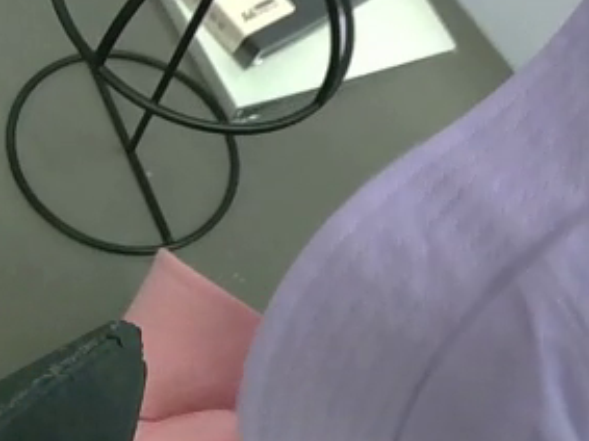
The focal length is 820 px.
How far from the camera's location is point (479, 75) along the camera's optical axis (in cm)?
69.2

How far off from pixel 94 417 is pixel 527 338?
10.5cm

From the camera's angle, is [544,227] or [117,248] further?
[117,248]

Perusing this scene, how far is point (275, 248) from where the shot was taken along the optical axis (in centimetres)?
54.3

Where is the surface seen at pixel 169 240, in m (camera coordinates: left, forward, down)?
(0.076, 0.512, 0.012)

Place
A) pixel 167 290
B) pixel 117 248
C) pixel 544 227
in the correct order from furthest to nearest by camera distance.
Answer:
pixel 117 248
pixel 167 290
pixel 544 227

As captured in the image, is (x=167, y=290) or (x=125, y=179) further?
(x=125, y=179)

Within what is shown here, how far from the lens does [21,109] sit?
0.513 m

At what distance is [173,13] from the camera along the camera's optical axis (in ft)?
1.891

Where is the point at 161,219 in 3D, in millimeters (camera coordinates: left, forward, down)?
(82, 516, 0)

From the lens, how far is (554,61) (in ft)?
0.637

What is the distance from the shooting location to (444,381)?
0.202 m

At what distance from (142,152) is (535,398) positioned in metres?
0.387

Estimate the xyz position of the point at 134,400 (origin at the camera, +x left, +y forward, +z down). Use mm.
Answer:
(28, 146, 32)

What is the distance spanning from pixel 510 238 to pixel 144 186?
1.190 ft

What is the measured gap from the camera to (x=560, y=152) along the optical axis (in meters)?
0.187

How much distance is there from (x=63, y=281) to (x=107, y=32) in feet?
0.533

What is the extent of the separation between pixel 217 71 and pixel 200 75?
1.6 cm

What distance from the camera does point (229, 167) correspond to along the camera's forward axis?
0.555 meters

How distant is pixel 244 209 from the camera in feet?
1.791

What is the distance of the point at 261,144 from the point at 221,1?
0.327 feet

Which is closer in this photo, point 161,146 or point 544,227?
point 544,227

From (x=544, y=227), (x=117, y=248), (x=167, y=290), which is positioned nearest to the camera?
(x=544, y=227)
